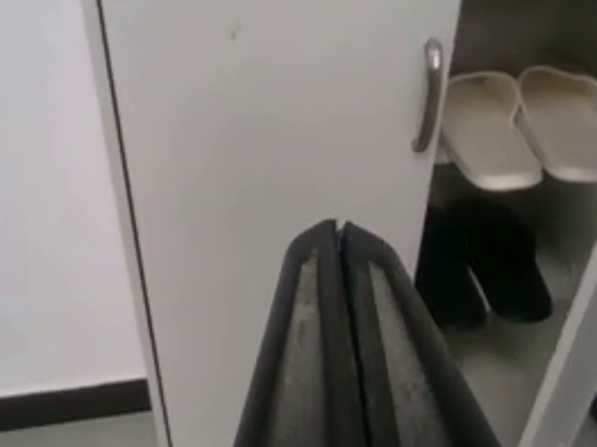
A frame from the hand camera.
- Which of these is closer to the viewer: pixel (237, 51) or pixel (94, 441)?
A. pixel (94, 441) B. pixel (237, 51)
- B. pixel (237, 51)
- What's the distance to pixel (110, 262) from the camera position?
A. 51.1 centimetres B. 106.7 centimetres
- B. 106.7 centimetres
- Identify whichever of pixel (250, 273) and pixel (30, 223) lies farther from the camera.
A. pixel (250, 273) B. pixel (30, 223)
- B. pixel (30, 223)
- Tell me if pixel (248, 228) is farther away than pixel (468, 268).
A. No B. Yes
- A. No
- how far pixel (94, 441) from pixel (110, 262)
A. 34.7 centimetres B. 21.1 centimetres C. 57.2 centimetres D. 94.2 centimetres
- A. 34.7 centimetres
